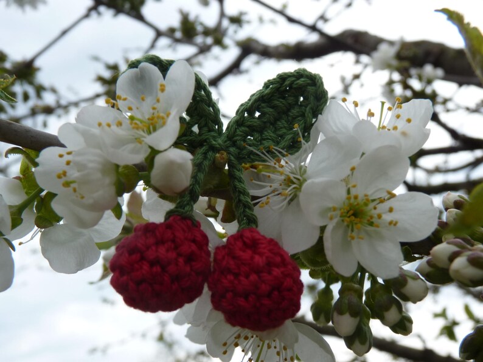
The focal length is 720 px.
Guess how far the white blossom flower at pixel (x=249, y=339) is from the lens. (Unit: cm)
18.5 centimeters.
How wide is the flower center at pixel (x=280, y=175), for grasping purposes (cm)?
1.5 centimeters.
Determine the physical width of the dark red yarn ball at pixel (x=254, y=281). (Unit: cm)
2.1 centimeters.
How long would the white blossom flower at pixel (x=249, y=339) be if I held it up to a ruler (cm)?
4.1 centimeters.
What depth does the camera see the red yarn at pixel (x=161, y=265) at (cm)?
14.4 centimeters.
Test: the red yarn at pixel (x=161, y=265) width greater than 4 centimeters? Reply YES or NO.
NO.
